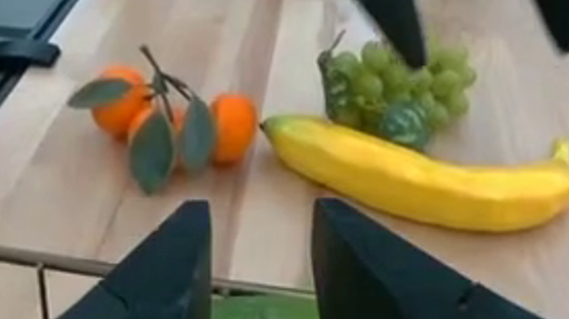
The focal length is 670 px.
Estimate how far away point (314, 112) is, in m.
0.467
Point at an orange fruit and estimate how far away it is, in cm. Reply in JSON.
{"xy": [229, 108], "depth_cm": 40.9}
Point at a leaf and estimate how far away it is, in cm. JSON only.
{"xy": [153, 140], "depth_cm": 39.4}
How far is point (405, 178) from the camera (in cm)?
37.4
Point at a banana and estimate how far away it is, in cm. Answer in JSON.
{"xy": [464, 198], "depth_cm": 36.4}
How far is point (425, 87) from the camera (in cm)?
42.6
